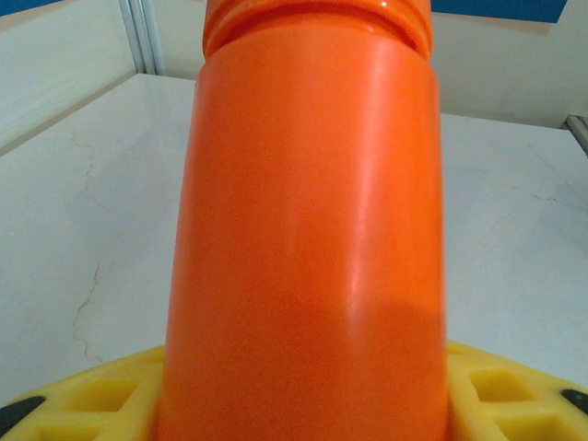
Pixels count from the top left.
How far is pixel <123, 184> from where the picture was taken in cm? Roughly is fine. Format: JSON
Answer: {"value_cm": 39}
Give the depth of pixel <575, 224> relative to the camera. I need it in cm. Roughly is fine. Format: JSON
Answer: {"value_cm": 36}
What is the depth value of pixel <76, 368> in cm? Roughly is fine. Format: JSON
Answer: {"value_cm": 24}
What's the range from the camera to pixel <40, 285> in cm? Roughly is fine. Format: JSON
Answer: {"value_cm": 29}
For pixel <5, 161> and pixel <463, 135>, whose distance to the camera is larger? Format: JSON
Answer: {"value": "pixel <463, 135>"}
